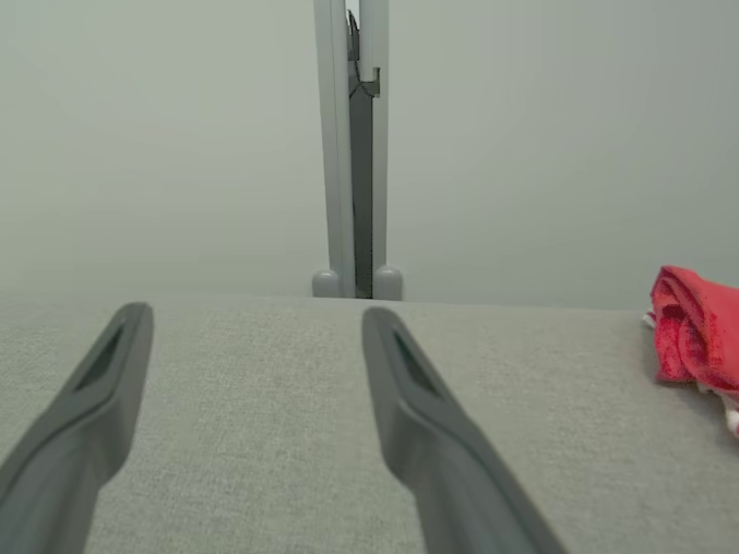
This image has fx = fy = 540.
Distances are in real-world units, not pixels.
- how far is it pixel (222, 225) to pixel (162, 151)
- Close to 13.1cm.
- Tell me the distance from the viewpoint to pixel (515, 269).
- It's roughly 77.6cm from the lens.
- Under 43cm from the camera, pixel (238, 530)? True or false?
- True
